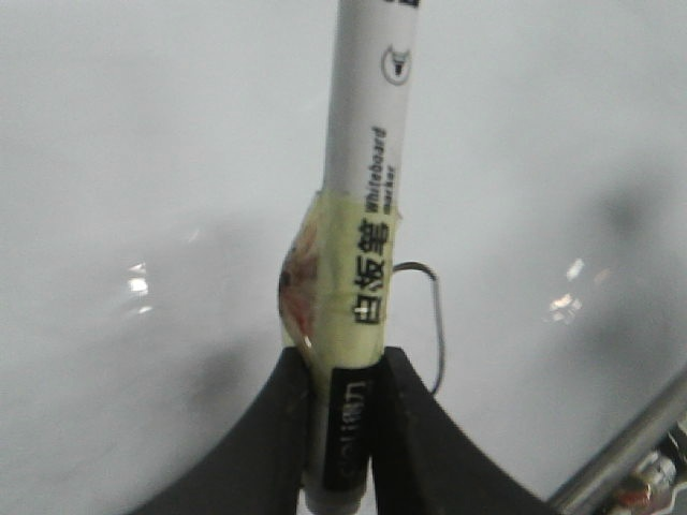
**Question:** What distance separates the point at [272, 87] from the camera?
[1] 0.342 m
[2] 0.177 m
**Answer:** [2]

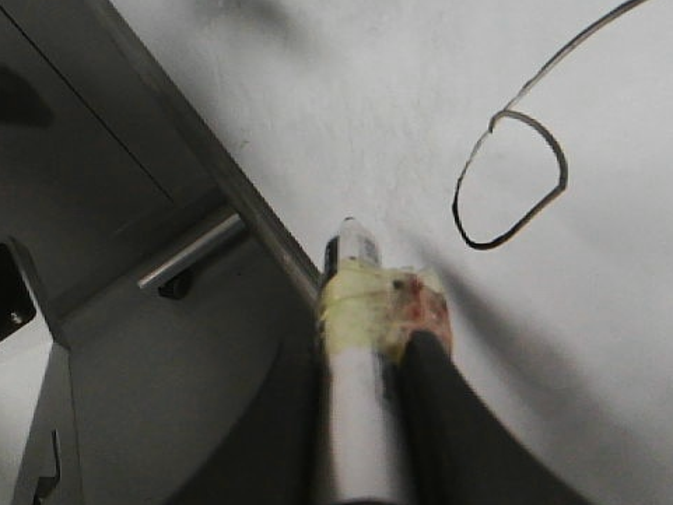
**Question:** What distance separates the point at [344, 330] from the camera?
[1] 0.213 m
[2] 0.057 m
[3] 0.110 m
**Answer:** [3]

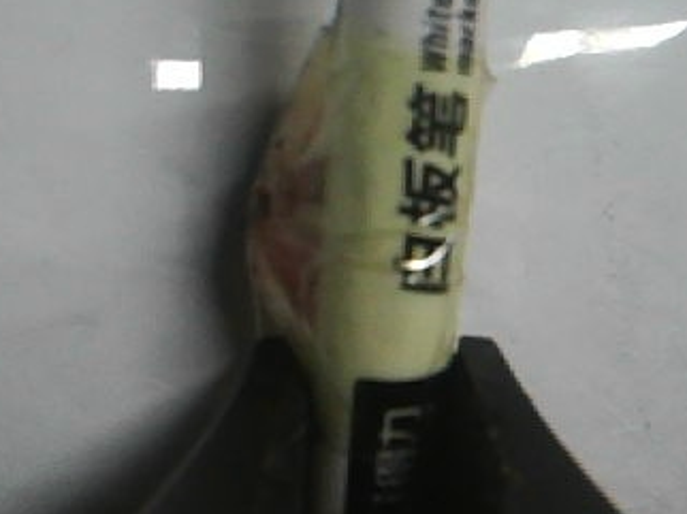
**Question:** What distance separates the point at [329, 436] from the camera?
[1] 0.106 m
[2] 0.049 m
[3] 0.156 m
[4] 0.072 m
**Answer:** [1]

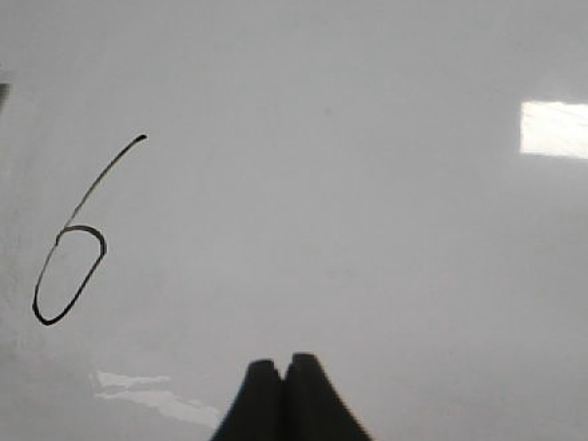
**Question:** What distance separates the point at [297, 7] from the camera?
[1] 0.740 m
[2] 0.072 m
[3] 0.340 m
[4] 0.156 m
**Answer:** [3]

